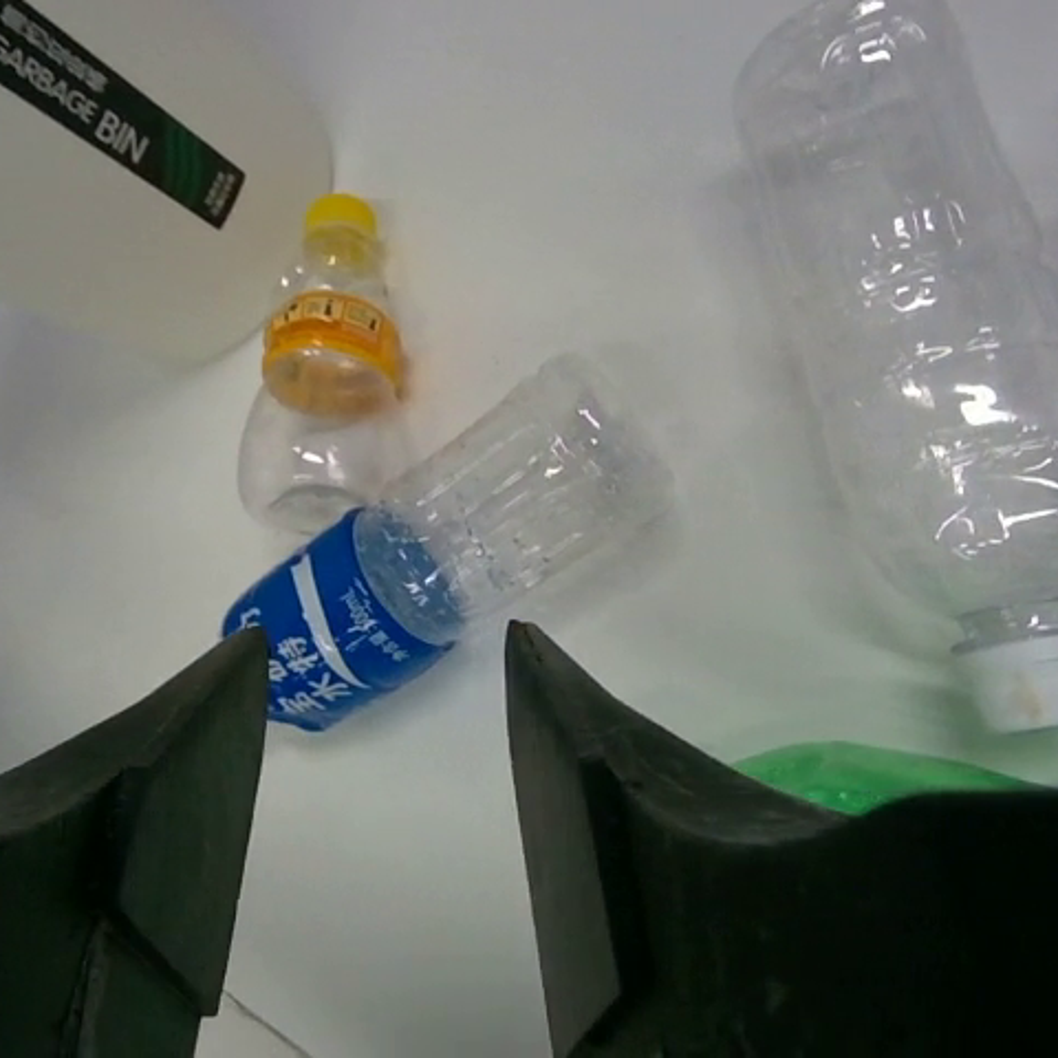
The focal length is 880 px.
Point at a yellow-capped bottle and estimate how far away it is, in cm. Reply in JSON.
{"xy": [320, 446], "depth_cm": 33.0}
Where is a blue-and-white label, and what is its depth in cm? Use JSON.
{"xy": [340, 651], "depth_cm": 29.1}
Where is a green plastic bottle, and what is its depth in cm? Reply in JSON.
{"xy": [845, 776], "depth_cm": 22.7}
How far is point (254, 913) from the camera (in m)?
0.36
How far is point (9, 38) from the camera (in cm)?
27.5
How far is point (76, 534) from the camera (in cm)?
47.2
